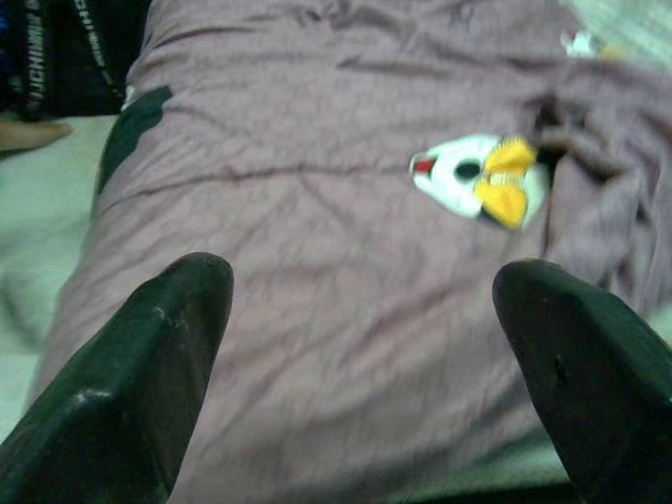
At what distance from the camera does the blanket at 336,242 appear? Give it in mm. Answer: 241 mm
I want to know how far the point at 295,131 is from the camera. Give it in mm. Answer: 312 mm
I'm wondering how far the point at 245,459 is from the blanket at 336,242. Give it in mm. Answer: 122 mm
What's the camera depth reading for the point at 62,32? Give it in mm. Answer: 881 mm
